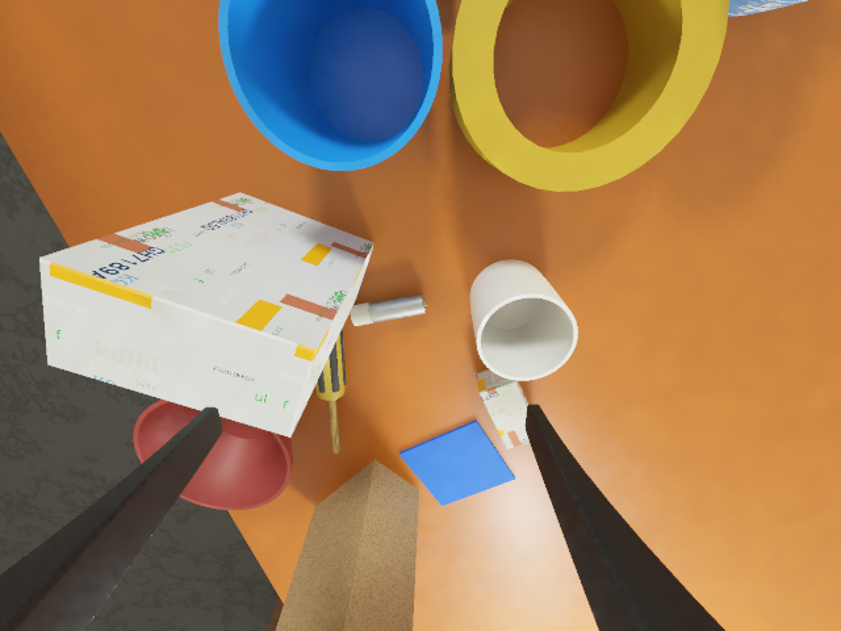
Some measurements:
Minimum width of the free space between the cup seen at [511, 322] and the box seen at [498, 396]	1.0in
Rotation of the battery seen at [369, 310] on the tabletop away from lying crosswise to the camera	12°
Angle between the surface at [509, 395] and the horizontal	0°
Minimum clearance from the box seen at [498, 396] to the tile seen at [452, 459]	0.6in
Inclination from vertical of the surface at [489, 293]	0°
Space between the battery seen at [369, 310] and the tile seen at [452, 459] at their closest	4.2in
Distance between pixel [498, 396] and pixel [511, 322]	2.1in
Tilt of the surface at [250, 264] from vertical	0°
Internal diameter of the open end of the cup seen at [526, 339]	2.0in
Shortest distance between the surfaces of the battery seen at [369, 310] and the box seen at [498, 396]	2.6in
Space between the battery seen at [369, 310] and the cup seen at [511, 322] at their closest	1.1in
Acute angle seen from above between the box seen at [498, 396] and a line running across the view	65°
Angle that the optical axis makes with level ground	64°
